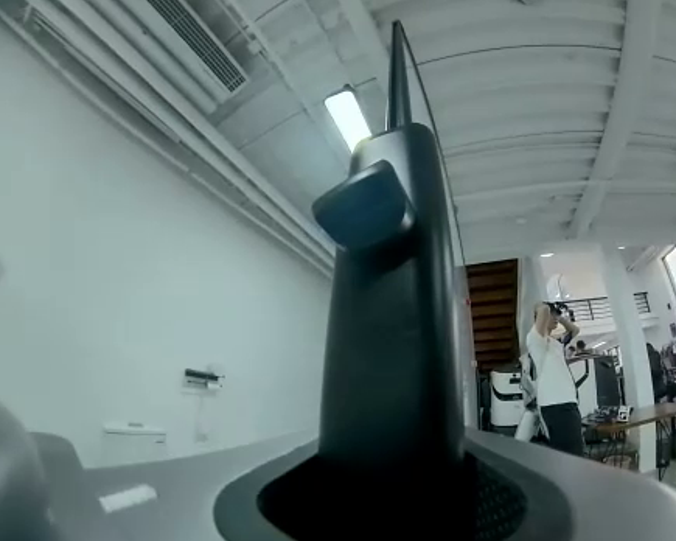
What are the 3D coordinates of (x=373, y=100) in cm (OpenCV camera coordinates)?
(18.7, -116.4, 145.8)

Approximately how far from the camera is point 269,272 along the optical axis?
2.308m

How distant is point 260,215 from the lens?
2210 mm

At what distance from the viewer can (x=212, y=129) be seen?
4.850 ft

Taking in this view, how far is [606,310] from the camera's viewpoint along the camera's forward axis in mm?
1705

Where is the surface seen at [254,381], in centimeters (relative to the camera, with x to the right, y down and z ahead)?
(-73.9, 89.8, 183.7)

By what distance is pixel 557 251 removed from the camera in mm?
1977

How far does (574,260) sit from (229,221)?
4001 millimetres

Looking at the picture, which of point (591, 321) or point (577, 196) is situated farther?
point (591, 321)

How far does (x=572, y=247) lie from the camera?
185.4 cm

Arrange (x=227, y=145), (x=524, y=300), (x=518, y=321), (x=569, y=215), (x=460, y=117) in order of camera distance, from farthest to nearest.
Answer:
(x=518, y=321) → (x=524, y=300) → (x=569, y=215) → (x=227, y=145) → (x=460, y=117)

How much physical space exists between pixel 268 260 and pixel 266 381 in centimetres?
112.2

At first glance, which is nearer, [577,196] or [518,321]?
[577,196]

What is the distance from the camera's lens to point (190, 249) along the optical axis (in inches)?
66.45

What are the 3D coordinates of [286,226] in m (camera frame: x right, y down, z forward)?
(-0.474, -0.409, 2.224)

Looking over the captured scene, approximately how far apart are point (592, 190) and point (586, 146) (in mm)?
454

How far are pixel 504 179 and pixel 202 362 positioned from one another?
2.846 m

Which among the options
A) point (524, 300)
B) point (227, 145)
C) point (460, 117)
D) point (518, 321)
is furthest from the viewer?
point (518, 321)

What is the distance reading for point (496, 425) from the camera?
197.1 cm

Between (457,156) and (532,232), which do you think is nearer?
(457,156)

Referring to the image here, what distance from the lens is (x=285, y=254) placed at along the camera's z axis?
2.552 meters

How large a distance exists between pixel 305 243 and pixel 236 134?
1141 mm

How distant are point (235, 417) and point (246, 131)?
2187 mm
